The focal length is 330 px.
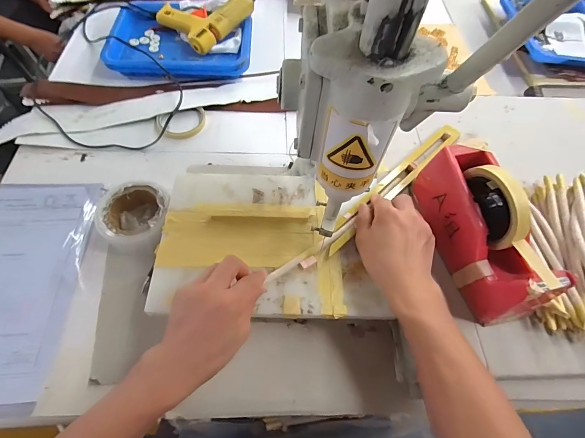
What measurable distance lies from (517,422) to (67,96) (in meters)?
0.790

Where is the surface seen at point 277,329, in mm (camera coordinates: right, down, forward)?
(-20, 143, 442)

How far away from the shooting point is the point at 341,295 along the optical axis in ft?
1.328

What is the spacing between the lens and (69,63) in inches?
24.81

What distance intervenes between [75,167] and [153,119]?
0.496ft

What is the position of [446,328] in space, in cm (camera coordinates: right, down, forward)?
(15.5, 10.9, 34.0)

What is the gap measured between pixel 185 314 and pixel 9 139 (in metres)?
0.501

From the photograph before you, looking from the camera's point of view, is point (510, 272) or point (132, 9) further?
point (132, 9)

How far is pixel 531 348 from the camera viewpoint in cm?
38.8

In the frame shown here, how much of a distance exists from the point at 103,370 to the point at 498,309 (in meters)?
0.463

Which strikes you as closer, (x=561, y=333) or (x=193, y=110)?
(x=561, y=333)

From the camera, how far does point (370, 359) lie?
430mm

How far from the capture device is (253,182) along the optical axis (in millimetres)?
471

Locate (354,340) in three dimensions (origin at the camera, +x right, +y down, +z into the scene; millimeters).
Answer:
(80, 156, 440)

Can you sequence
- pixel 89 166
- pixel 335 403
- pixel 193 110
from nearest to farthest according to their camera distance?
pixel 335 403 < pixel 89 166 < pixel 193 110

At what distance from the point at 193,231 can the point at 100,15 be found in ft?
1.915

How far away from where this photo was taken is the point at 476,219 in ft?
1.223

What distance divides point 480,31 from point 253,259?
2.524 ft

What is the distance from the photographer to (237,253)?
0.423 m

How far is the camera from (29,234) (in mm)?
474

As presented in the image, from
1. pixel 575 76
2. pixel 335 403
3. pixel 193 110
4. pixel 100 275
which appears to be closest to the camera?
pixel 335 403

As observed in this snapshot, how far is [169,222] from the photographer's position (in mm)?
431
